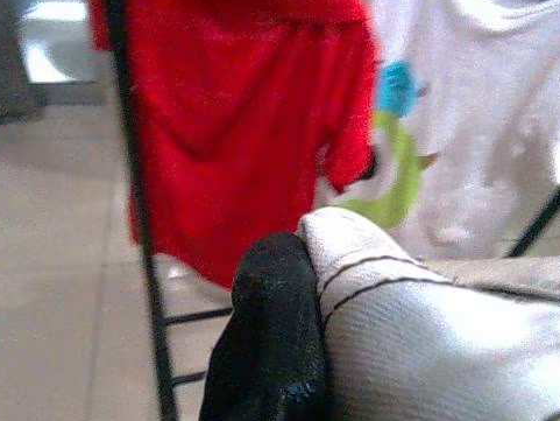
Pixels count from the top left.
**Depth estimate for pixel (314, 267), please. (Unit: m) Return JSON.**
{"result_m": 0.079}

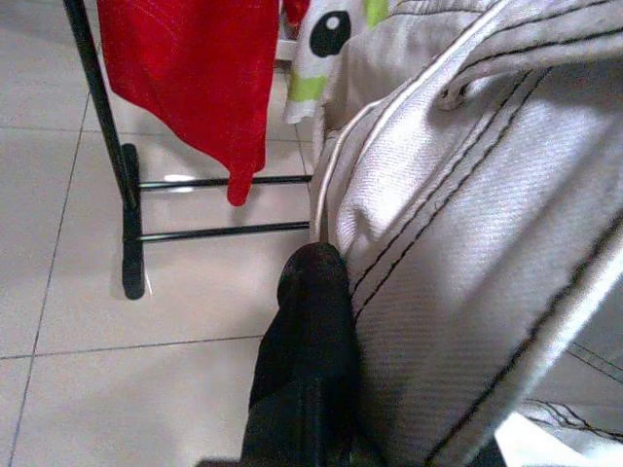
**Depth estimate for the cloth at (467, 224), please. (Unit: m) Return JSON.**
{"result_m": 0.062}

